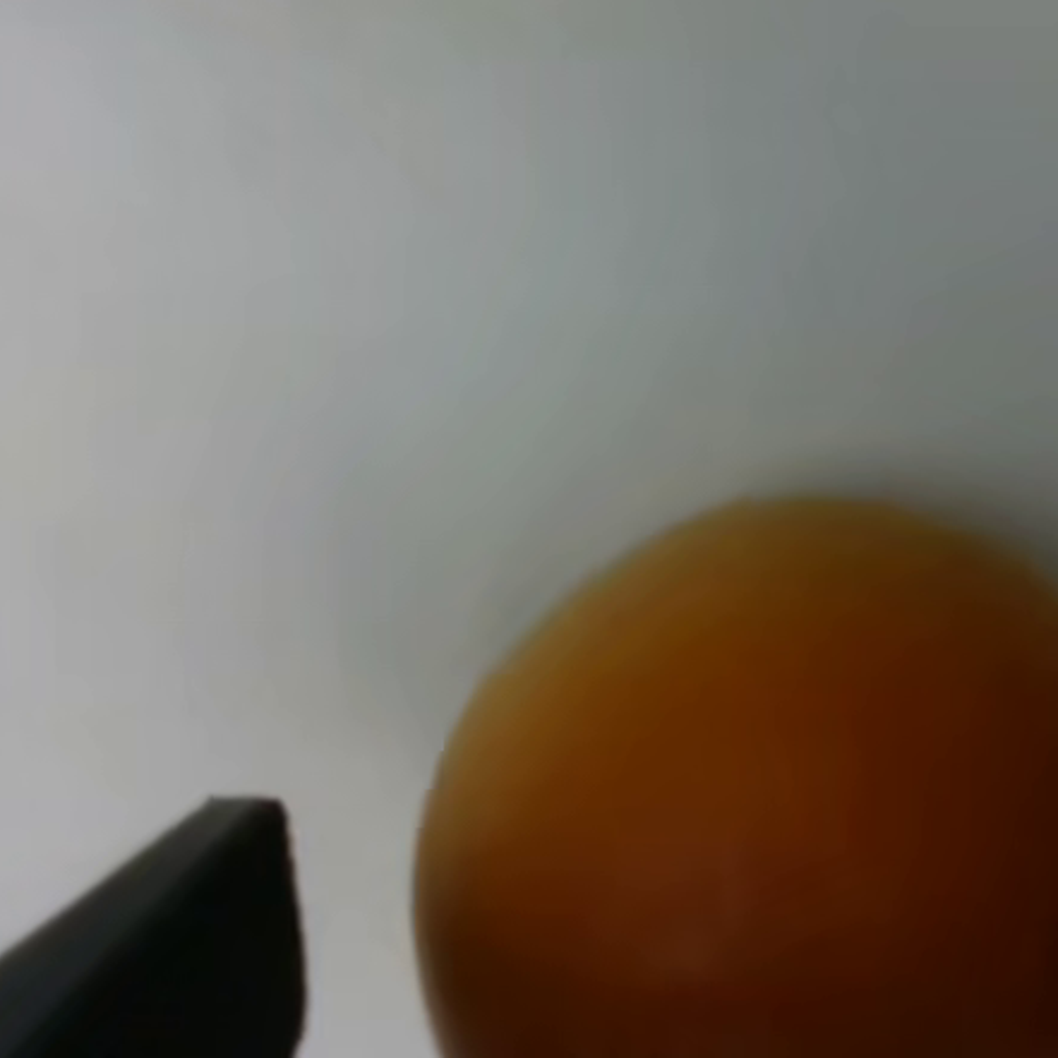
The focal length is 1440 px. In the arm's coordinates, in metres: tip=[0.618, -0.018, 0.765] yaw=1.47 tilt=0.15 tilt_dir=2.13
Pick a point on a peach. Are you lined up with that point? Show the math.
Peach: at (800, 797)
Spot straight below the gripper: (804, 862)
Error right in the picture ≈ -0.002 m
Error up in the picture ≈ 0.013 m
Picture right, in the arm's axes = (cos(yaw), sin(yaw)) = (cos(1.47), sin(1.47)) = (0.101, 0.995)
Picture up, in the arm's axes = (-sin(yaw), cos(yaw)) = (-0.995, 0.101)
Move = error right × picture right + error up × picture up = -0.002 × (0.101, 0.995) + 0.013 × (-0.995, 0.101) = (-0.013, -0.001) m
Goal = tip + move = (0.618, -0.018) + (-0.013, -0.001) = (0.605, -0.019) m
Length of the move = √((-0.013)² + (-0.001)²) = 0.013 m
Lined up (within 0.02 m)? 0.013 < 0.02, so yes
